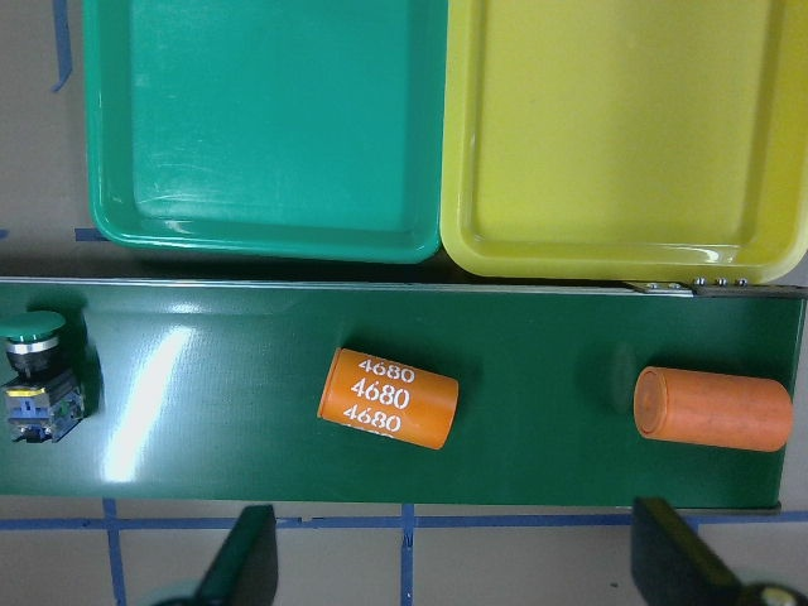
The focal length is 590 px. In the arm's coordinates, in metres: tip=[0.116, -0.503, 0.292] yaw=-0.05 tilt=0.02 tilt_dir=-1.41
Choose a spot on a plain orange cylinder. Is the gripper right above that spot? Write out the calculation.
Plain orange cylinder: at (688, 407)
Going straight down, the gripper lands at: (424, 348)
Error right in the image ≈ 0.162 m
Error up in the image ≈ -0.036 m
Image right, in the arm's axes = (cos(yaw), sin(yaw)) = (cos(-0.05), sin(-0.05)) = (0.999, -0.050)
Image up, in the arm's axes = (-sin(yaw), cos(yaw)) = (0.050, 0.999)
Move = error right × image right + error up × image up = 0.162 × (0.999, -0.050) + (-0.036) × (0.050, 0.999) = (0.160, -0.044) m
Goal = tip + move = (0.116, -0.503) + (0.160, -0.044) = (0.276, -0.547) m
Length of the move = √(0.160² + (-0.044)²) = 0.166 m
Lined up (within 0.02 m)? 0.166 ≥ 0.02, so no
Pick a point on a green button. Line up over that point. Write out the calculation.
Green button: at (29, 327)
Going straight down, the gripper lands at: (424, 348)
Error right in the image ≈ -0.242 m
Error up in the image ≈ 0.023 m
Image right, in the arm's axes = (cos(yaw), sin(yaw)) = (cos(-0.05), sin(-0.05)) = (0.999, -0.050)
Image up, in the arm's axes = (-sin(yaw), cos(yaw)) = (0.050, 0.999)
Move = error right × image right + error up × image up = -0.242 × (0.999, -0.050) + 0.023 × (0.050, 0.999) = (-0.241, 0.035) m
Goal = tip + move = (0.116, -0.503) + (-0.241, 0.035) = (-0.125, -0.468) m
Length of the move = √((-0.241)² + 0.035²) = 0.244 m
Already lined up (within 0.02 m)? 0.244 ≥ 0.02, so no
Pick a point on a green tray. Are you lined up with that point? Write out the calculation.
Green tray: at (261, 126)
Going straight down, the gripper lands at: (424, 348)
Error right in the image ≈ -0.112 m
Error up in the image ≈ 0.153 m
Image right, in the arm's axes = (cos(yaw), sin(yaw)) = (cos(-0.05), sin(-0.05)) = (0.999, -0.050)
Image up, in the arm's axes = (-sin(yaw), cos(yaw)) = (0.050, 0.999)
Move = error right × image right + error up × image up = -0.112 × (0.999, -0.050) + 0.153 × (0.050, 0.999) = (-0.104, 0.158) m
Goal = tip + move = (0.116, -0.503) + (-0.104, 0.158) = (0.012, -0.345) m
Length of the move = √((-0.104)² + 0.158²) = 0.189 m
Lined up (within 0.02 m)? 0.189 ≥ 0.02, so no
